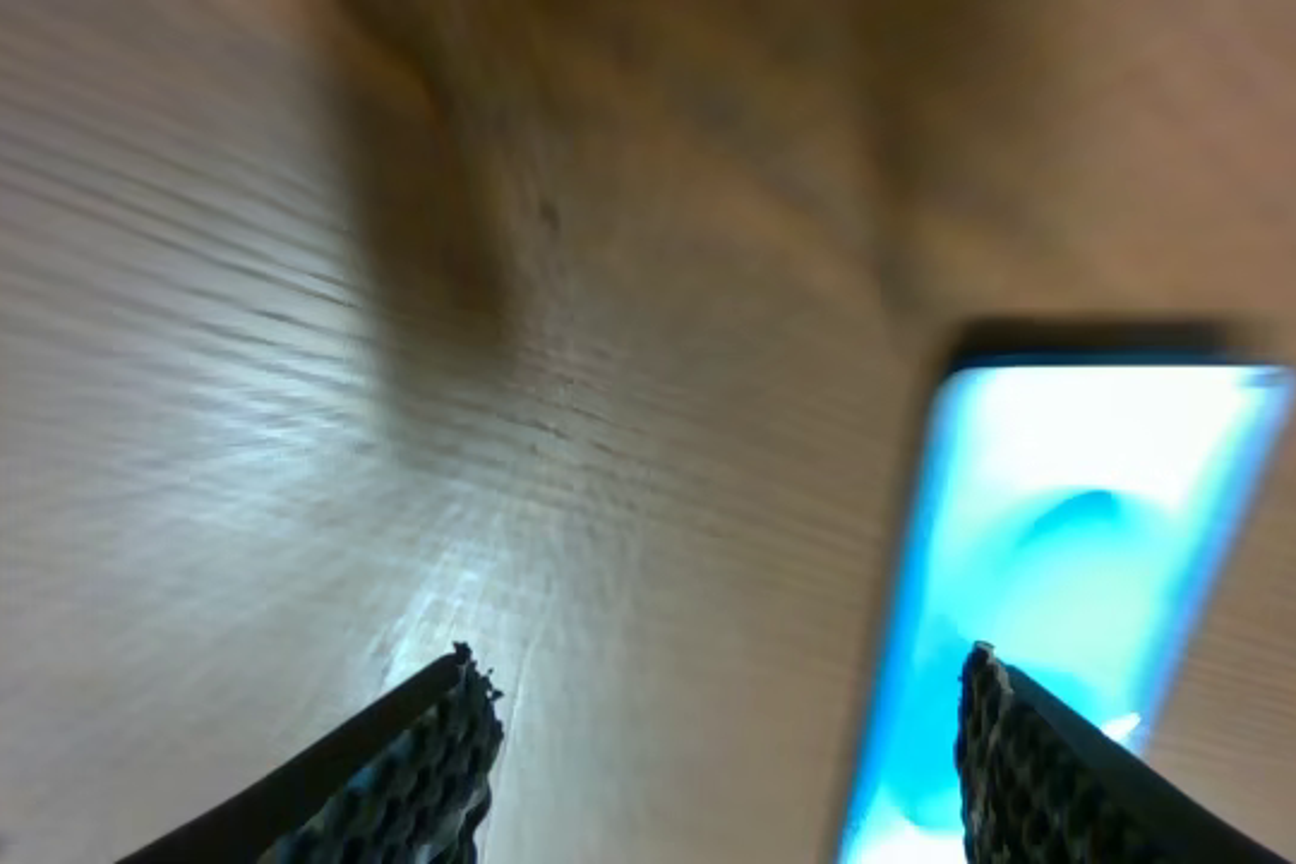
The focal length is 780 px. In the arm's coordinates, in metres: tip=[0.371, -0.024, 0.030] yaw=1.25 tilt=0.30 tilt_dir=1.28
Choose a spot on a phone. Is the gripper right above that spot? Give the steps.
Phone: at (1102, 423)
Spot straight below the gripper: (659, 539)
Error right in the picture ≈ 0.074 m
Error up in the picture ≈ 0.017 m
Picture right, in the arm's axes = (cos(yaw), sin(yaw)) = (cos(1.25), sin(1.25)) = (0.315, 0.949)
Picture up, in the arm's axes = (-sin(yaw), cos(yaw)) = (-0.949, 0.315)
Move = error right × picture right + error up × picture up = 0.074 × (0.315, 0.949) + 0.017 × (-0.949, 0.315) = (0.007, 0.076) m
New position = tip + move = (0.371, -0.024) + (0.007, 0.076) = (0.378, 0.052) m
Length of the move = √(0.007² + 0.076²) = 0.076 m
Lined up (within 0.02 m)? 0.076 ≥ 0.02, so no
